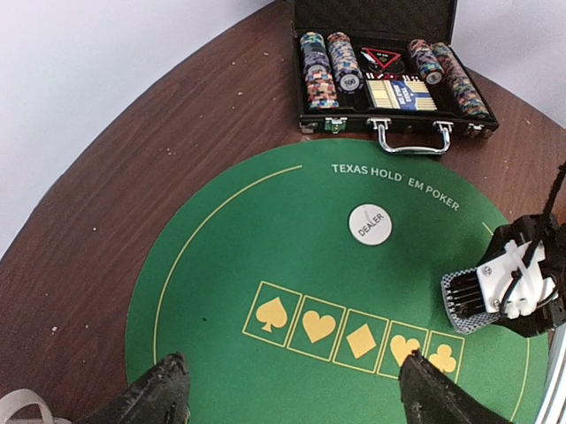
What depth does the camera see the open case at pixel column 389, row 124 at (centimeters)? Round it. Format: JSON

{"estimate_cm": 35}

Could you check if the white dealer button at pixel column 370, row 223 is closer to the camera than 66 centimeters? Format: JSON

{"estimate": true}

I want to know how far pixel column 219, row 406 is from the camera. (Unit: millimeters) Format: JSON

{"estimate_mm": 239}

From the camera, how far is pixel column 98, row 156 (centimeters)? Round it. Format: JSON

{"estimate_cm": 37}

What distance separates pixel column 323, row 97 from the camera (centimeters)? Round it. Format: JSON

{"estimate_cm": 35}

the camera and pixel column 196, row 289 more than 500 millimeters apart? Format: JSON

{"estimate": false}

